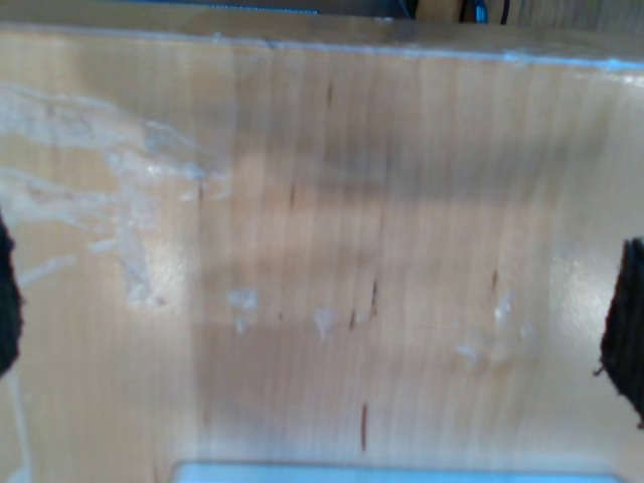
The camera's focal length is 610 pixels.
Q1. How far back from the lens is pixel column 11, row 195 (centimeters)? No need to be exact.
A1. 12 cm

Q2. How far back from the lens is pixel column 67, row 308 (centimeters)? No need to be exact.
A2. 13 cm

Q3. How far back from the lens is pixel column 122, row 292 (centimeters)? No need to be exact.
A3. 13 cm

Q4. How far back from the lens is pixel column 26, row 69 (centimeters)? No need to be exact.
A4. 11 cm

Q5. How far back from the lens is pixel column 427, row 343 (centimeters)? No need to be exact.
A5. 13 cm

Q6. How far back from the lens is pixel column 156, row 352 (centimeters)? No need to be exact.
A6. 13 cm

